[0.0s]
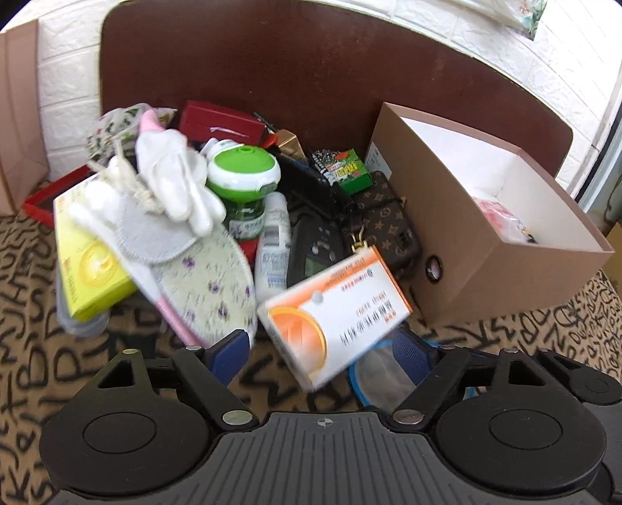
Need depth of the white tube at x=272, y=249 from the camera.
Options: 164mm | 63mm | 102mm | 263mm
263mm
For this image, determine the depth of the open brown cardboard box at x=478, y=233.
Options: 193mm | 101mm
193mm
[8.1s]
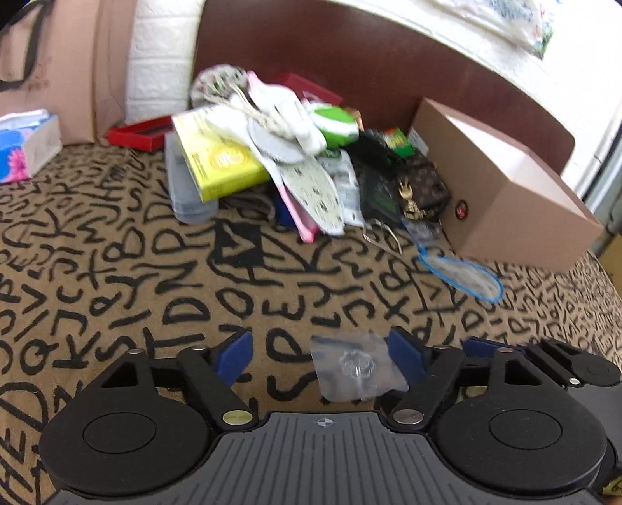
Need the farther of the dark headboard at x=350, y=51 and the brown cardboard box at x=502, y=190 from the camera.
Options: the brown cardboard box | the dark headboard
the dark headboard
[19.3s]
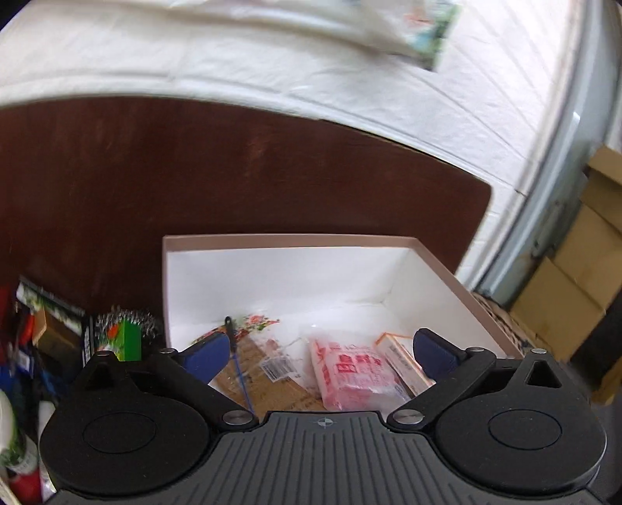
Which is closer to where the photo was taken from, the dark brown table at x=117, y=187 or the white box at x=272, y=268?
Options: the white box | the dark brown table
the dark brown table
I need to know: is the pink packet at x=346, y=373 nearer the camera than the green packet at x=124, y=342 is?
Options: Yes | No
No
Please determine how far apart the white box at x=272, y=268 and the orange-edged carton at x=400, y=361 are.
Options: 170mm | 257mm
170mm
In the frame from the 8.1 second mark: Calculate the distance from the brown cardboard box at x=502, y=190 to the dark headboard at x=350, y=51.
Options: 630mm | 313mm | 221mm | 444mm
313mm
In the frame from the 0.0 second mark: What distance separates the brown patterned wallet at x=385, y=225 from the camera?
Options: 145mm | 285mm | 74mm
285mm
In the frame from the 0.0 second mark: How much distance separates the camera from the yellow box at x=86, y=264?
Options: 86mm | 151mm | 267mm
151mm
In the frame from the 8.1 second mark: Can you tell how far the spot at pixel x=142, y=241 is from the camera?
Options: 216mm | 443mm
216mm
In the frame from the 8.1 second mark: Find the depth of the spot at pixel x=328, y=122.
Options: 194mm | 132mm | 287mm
287mm
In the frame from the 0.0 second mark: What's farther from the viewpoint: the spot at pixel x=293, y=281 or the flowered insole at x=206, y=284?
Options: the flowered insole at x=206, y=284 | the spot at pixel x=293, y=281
the spot at pixel x=293, y=281
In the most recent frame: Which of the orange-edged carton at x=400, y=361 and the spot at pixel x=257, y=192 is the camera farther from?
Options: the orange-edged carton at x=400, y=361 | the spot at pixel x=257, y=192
the orange-edged carton at x=400, y=361
